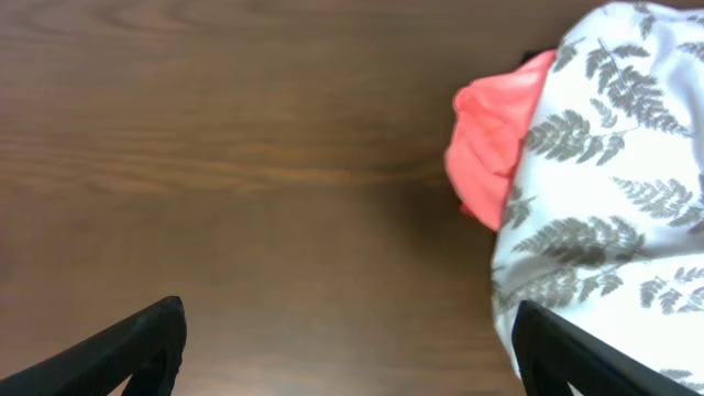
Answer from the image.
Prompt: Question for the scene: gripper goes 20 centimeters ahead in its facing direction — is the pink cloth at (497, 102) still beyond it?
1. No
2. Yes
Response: 2

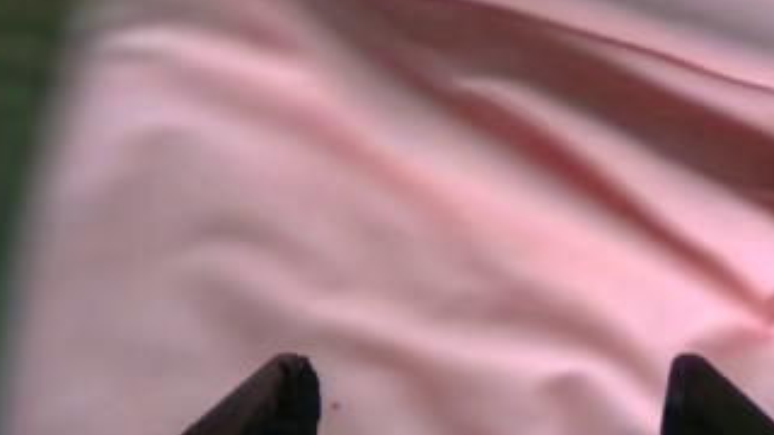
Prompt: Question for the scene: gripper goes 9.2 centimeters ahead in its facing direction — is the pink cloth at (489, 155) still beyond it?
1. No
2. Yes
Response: 2

